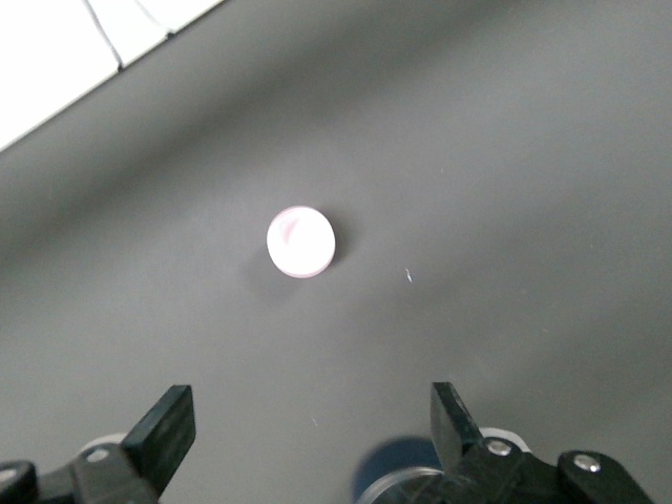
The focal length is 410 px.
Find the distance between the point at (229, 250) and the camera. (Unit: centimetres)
I'd say 54 centimetres.

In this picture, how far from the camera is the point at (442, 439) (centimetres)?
14 centimetres or so.

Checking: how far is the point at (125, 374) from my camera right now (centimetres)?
Close to 54 centimetres.

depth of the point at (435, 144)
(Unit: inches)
Depth: 21 inches.

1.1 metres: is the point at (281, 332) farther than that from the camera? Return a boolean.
False

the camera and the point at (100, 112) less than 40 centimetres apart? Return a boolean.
False

